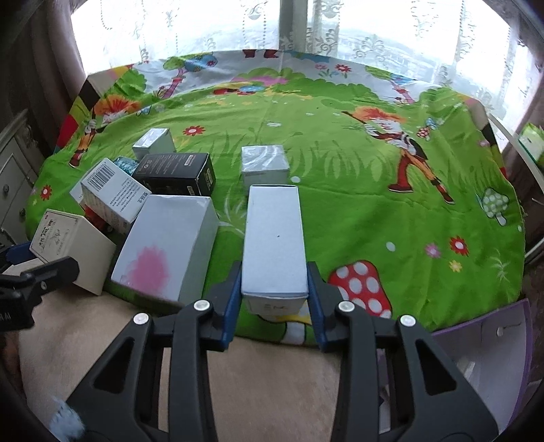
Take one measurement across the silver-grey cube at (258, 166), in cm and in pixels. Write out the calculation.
Real size ≈ 4.5 cm
Opposite edges: (241, 170), (287, 160)
Size in the image = √((287 − 241)² + (170 − 160)²) = 47 px
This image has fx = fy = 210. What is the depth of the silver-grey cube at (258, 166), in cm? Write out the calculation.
Distance from the camera = focal length × real size ÷ size in the image = 210 × 4.5 ÷ 47 = 20.1 cm
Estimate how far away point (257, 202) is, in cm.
13.6
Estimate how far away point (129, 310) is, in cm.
13.1
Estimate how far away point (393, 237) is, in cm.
18.3
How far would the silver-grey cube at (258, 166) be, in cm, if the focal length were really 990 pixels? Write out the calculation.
Distance from the camera = focal length × real size ÷ size in the image = 990 × 4.5 ÷ 47 = 94.8 cm
